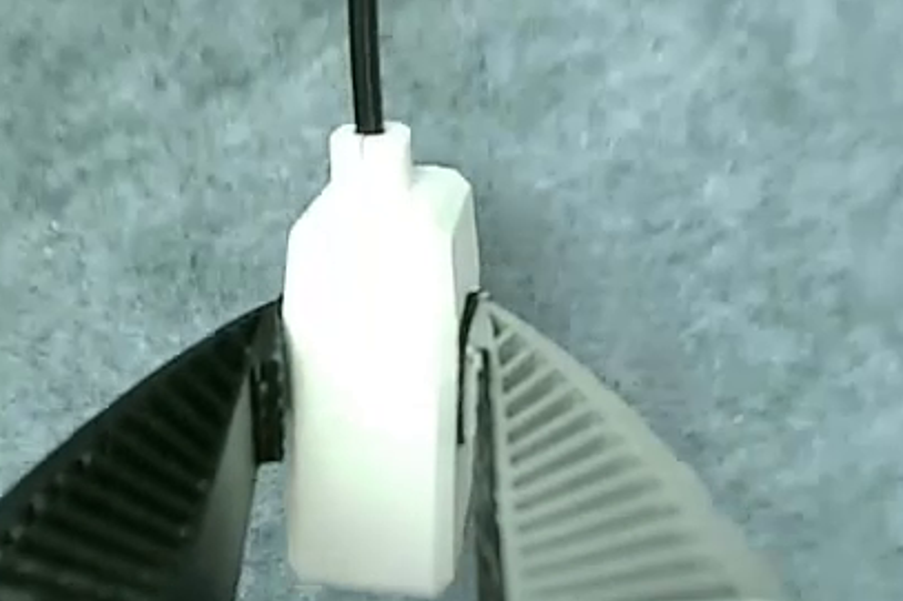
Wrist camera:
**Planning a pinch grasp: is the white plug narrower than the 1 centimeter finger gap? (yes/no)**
no

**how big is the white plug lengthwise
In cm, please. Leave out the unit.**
6.1

